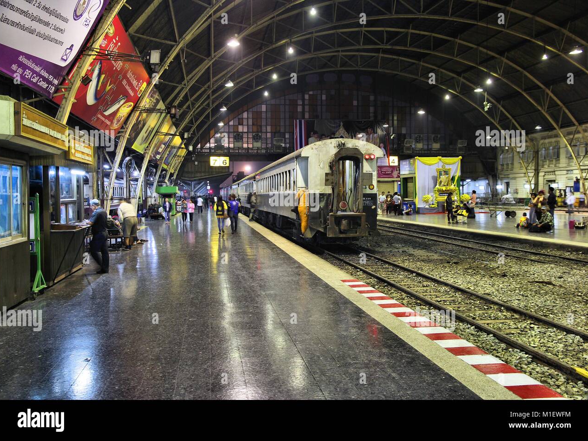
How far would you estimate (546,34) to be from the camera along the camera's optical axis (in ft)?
103

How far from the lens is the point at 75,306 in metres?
6.74

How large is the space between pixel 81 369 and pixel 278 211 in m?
14.3

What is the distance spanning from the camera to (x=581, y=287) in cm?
866

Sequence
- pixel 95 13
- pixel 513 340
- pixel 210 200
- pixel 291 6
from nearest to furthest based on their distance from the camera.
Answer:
pixel 513 340, pixel 95 13, pixel 291 6, pixel 210 200

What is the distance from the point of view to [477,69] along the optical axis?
4099 centimetres

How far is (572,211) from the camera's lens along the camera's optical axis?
29272 mm

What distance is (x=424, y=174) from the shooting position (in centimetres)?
2862

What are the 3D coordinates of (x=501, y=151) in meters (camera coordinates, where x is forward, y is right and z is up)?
(51.61, 24.41, 8.11)

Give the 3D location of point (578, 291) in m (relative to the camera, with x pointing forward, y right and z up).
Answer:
(8.28, 5.36, -1.34)

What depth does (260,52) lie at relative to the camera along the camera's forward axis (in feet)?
100

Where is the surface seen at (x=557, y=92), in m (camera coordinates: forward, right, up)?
(37.74, 22.65, 11.01)

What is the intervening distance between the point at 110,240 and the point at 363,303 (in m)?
10.9

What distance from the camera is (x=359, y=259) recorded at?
1249cm

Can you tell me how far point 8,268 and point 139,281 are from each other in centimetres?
268

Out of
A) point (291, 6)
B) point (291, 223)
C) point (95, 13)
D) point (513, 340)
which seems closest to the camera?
point (513, 340)

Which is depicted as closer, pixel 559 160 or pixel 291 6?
pixel 291 6

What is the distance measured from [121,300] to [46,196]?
265cm

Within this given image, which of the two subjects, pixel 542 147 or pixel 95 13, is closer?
pixel 95 13

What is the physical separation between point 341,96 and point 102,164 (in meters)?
37.7

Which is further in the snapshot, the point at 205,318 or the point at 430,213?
the point at 430,213

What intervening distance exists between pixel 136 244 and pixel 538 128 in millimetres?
41041

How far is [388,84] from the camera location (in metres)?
52.4
